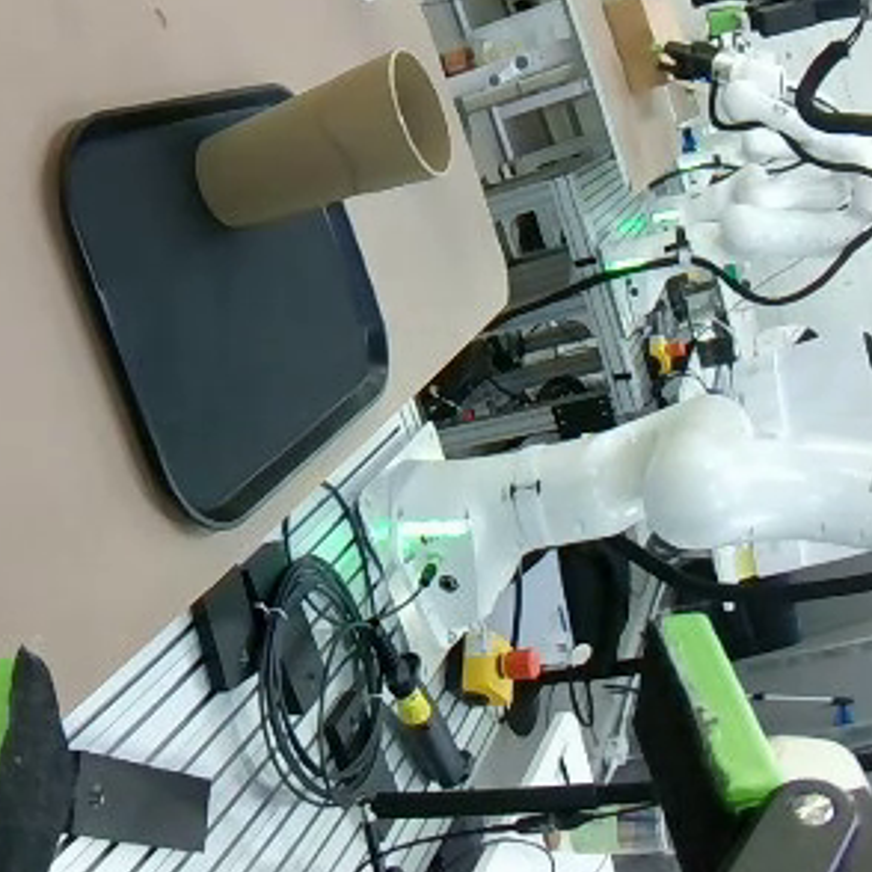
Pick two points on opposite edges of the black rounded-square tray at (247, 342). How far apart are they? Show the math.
True size ≈ 26.4 cm
Edges: (161, 104), (293, 466)
Size in the image = √((293 − 161)² + (466 − 104)²) = 385 px
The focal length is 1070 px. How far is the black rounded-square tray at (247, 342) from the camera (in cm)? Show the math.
Distance = focal length × true size ÷ size in the image = 1070 × 26.4 ÷ 385 = 73.4 cm
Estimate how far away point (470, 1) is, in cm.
390.5
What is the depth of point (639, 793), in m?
0.758
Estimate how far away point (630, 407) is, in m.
2.547
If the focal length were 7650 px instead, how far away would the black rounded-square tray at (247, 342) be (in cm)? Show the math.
Distance = focal length × true size ÷ size in the image = 7650 × 26.4 ÷ 385 = 524.6 cm
